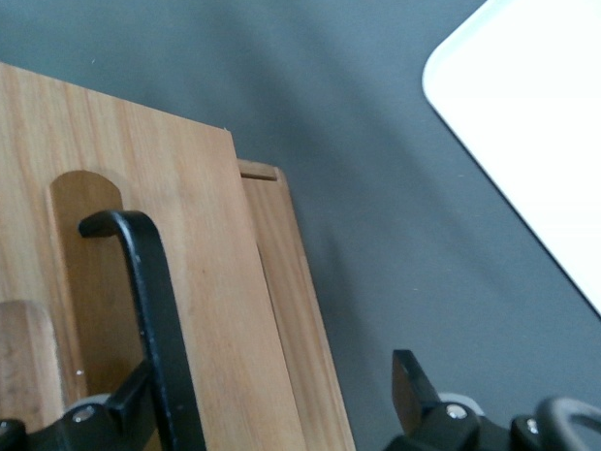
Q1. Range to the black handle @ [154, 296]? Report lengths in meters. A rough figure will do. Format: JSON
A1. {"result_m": 0.13}

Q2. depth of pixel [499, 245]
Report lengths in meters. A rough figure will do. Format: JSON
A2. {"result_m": 0.31}

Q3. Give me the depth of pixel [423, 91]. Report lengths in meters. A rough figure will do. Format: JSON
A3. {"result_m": 0.34}

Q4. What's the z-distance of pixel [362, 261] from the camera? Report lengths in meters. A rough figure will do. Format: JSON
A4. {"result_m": 0.37}

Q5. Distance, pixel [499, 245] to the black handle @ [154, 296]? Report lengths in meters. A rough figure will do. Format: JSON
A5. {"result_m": 0.28}

